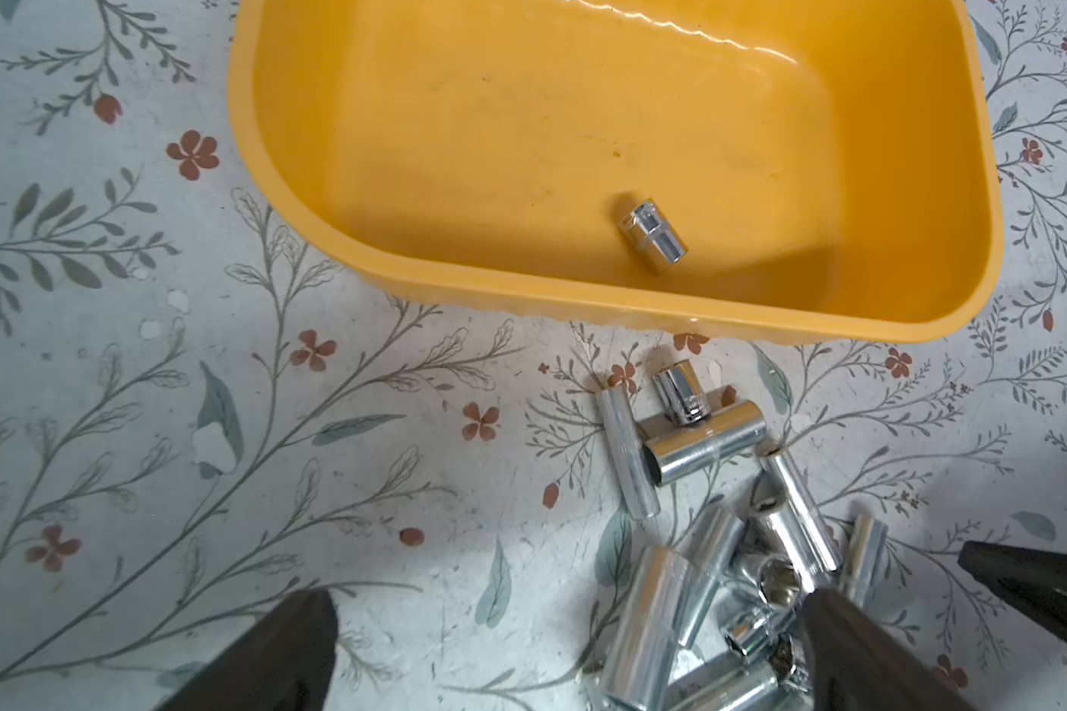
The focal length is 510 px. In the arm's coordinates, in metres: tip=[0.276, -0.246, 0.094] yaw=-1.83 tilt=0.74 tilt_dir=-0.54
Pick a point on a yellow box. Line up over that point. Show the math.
Yellow box: at (281, 112)
Spot straight below the gripper: (521, 543)
Error right in the picture ≈ -0.078 m
Error up in the picture ≈ 0.118 m
Picture right, in the arm's axes = (cos(yaw), sin(yaw)) = (cos(-1.83), sin(-1.83)) = (-0.256, -0.967)
Picture up, in the arm's axes = (-sin(yaw), cos(yaw)) = (0.967, -0.256)
Move = error right * picture right + error up * picture up = -0.078 * (-0.256, -0.967) + 0.118 * (0.967, -0.256) = (0.134, 0.045) m
New position = tip + move = (0.276, -0.246) + (0.134, 0.045) = (0.410, -0.201) m
Length of the move = sqrt(0.134^2 + 0.045^2) = 0.141 m
Already lined up (within 0.02 m)? 0.141 >= 0.02, so no
